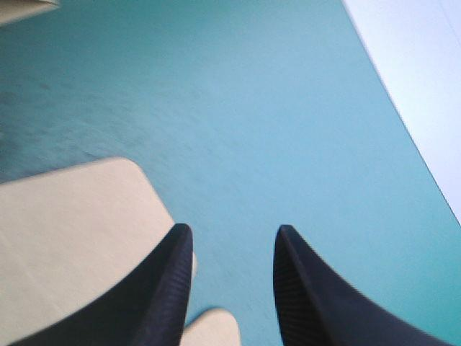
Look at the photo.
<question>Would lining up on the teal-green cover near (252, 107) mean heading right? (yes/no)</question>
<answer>Yes.</answer>
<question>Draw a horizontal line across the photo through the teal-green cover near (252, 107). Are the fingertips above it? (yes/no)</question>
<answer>No.</answer>
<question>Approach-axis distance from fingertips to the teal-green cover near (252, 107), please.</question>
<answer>22.9 centimetres ahead.</answer>
